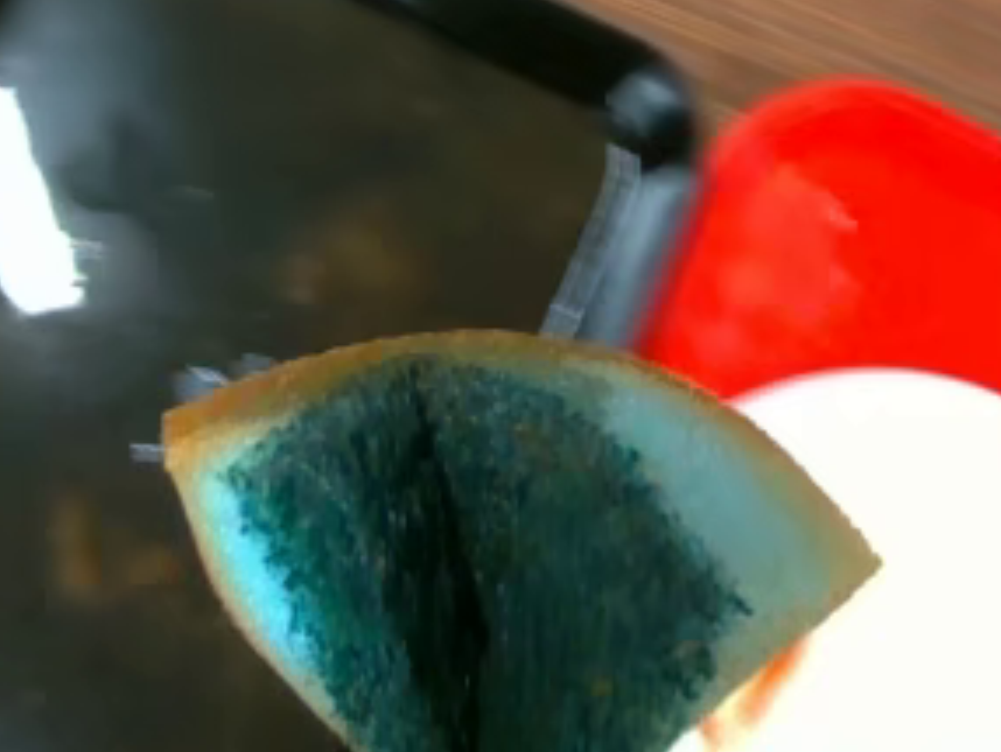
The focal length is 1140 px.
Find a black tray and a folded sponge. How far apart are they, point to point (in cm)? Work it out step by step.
Black tray: at (40, 320), depth ≈ 28.8 cm
Folded sponge: at (495, 547), depth ≈ 7.0 cm
Difference in the image plane ≈ 11.7 cm
Depth difference = 28.8 - 7.0 = 21.8 cm
Total distance = √(difference in the image plane² + depth difference²) = √(11.7² + 21.8²) = 24.7 cm
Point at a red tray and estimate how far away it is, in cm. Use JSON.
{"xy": [911, 246], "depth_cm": 31.9}
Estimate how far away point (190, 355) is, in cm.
29.3
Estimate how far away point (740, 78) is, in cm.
31.6
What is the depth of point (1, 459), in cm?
28.7
